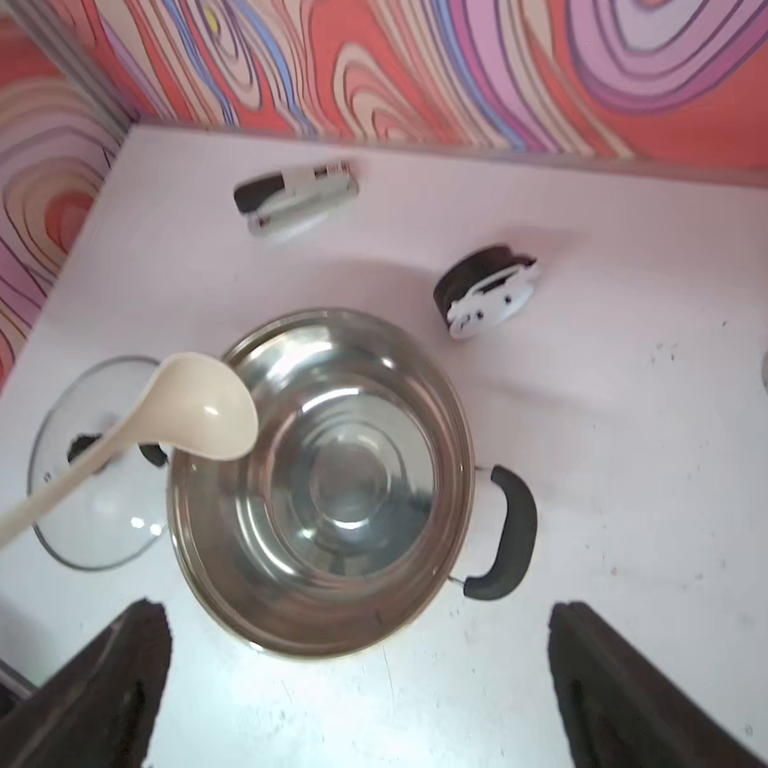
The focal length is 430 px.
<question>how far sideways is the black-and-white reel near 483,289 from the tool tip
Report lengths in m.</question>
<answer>right 0.100</answer>
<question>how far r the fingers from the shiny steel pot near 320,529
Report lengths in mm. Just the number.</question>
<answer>376</answer>
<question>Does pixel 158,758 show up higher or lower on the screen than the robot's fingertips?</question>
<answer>lower</answer>
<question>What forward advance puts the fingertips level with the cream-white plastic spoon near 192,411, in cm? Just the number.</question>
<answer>21.2</answer>
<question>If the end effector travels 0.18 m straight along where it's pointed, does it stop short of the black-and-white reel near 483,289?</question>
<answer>yes</answer>
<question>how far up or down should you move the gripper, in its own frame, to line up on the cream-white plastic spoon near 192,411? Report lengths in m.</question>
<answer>down 0.072</answer>
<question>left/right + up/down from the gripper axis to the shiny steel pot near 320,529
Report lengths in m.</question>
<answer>left 0.051, then down 0.245</answer>
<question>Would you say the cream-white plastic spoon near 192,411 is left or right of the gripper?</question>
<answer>left</answer>
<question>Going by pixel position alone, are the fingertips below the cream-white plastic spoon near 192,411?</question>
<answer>yes</answer>
